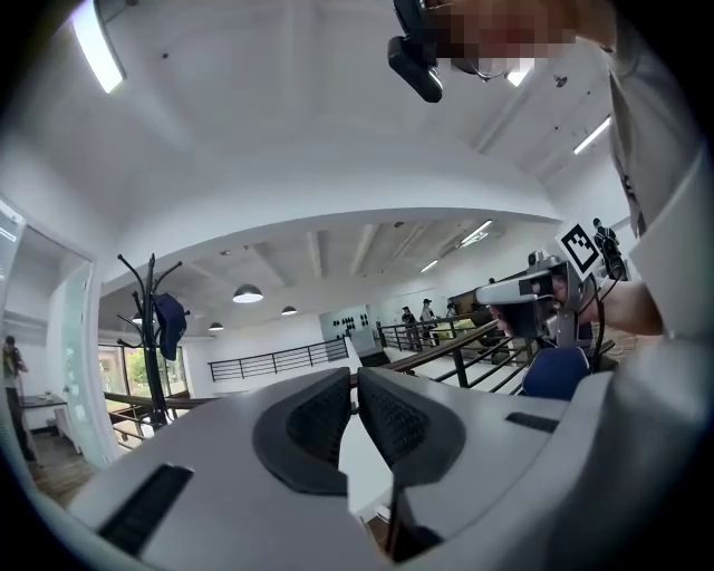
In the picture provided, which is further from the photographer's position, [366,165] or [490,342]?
[490,342]

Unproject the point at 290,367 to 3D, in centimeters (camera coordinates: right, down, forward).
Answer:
(-227.8, 290.2, 543.9)

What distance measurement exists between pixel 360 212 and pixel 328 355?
18.513ft

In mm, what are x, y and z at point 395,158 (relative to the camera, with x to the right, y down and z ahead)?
(421, -1319, 1470)

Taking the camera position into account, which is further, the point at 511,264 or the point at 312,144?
the point at 511,264

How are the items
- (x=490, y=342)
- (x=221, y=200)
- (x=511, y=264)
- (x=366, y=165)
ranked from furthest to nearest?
(x=511, y=264) → (x=490, y=342) → (x=366, y=165) → (x=221, y=200)

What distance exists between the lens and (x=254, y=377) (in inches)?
198.26

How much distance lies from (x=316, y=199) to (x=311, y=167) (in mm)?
397

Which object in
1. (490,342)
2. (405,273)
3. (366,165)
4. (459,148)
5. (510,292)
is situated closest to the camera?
(510,292)

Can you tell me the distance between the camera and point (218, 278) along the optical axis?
3738mm

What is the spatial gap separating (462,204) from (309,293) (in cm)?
526.7

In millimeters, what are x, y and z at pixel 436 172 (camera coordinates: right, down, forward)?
(893, -1243, 1520)

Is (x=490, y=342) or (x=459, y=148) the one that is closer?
(x=459, y=148)

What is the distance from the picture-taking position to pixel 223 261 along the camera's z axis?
3.41 metres

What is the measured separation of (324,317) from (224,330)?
3.83m

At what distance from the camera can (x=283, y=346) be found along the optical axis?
5.58 m

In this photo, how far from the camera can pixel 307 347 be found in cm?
571.7

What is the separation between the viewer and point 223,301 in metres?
4.85

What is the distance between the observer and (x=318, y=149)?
4.505 ft

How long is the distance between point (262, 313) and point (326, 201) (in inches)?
210.38

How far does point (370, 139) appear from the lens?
150.8 centimetres

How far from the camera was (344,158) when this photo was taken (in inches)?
54.02

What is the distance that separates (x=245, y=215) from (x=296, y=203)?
40.5 cm
